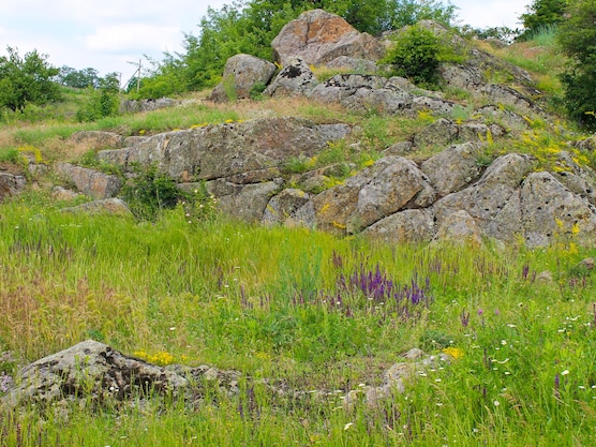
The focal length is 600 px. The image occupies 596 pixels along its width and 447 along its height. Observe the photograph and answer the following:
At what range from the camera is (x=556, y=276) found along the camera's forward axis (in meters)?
7.66

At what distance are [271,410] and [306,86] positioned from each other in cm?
1479

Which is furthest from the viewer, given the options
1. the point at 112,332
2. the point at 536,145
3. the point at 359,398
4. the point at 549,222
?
the point at 536,145

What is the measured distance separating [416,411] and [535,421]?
687 mm

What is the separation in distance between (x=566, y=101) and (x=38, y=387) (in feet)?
58.0

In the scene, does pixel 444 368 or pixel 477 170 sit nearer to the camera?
pixel 444 368

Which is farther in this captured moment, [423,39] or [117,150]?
[423,39]

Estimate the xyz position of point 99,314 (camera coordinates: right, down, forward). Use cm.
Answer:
(-181, 83, 549)

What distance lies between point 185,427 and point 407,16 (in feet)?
92.4

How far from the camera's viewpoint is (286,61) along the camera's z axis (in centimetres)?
1981

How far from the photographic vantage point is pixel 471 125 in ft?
41.2

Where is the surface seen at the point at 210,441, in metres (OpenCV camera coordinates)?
(-0.48, 1.20, 3.31)

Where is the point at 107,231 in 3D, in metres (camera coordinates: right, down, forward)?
(-2.71, 0.11, 8.56)

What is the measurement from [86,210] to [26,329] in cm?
557

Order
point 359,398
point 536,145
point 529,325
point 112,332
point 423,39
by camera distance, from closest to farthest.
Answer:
point 359,398 < point 529,325 < point 112,332 < point 536,145 < point 423,39

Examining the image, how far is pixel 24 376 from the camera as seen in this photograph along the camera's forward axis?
4.16 metres

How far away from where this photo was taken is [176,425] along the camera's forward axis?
139 inches

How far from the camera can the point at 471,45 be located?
21.6 meters

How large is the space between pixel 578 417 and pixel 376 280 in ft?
10.7

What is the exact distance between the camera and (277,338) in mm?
5227

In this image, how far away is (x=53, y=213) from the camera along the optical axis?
32.1ft

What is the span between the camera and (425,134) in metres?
12.6

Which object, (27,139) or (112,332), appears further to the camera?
(27,139)
